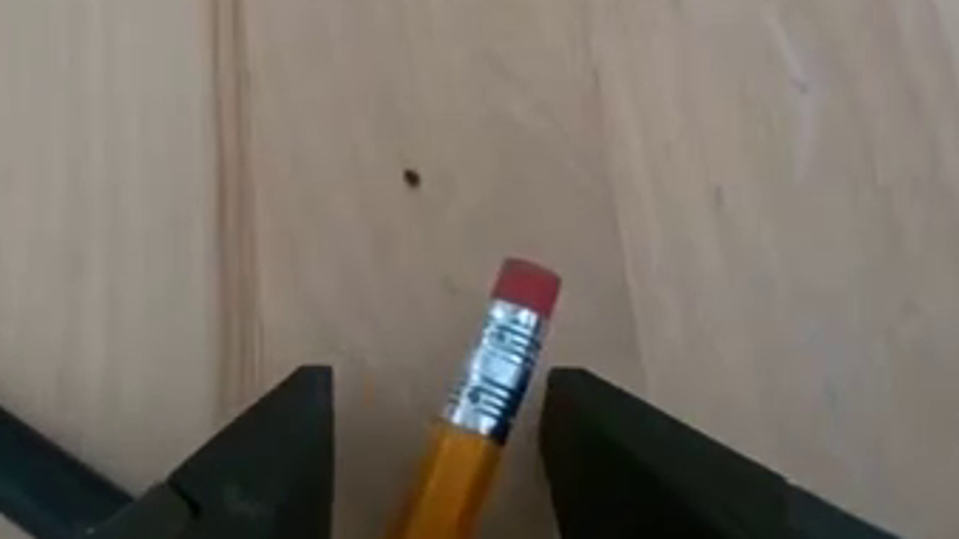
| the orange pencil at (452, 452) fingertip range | 1.0 cm. |
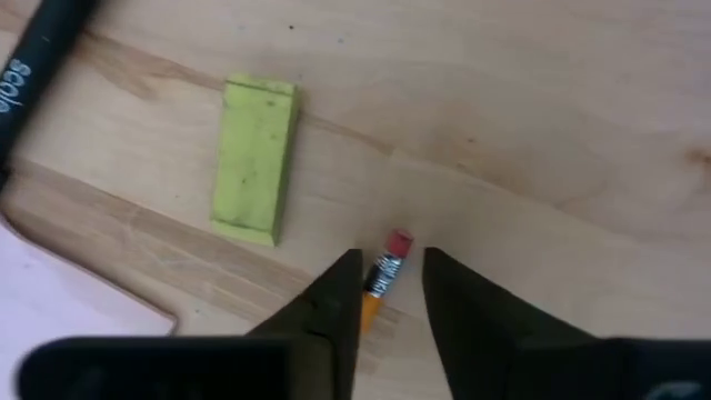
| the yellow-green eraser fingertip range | 5.1 cm. |
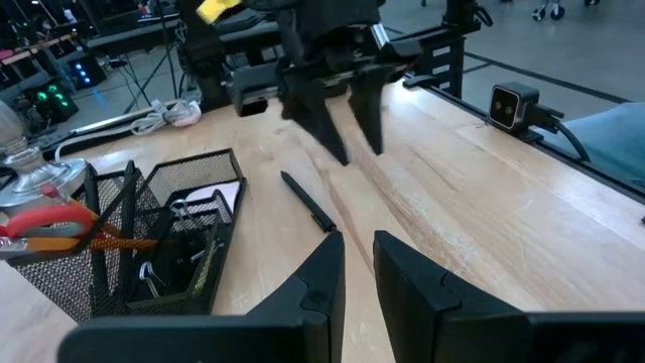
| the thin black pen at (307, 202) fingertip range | 25.5 cm. |
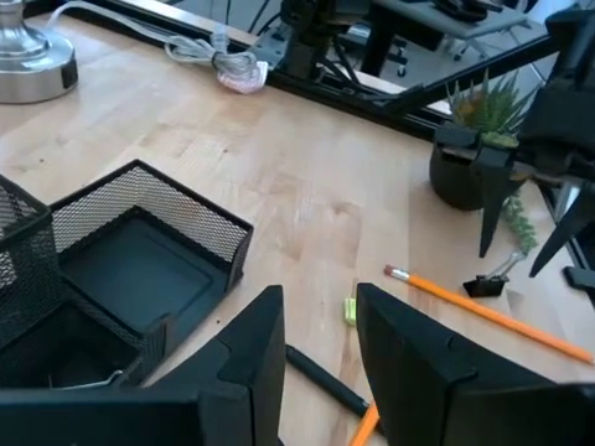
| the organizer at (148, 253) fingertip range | 20.9 cm. |
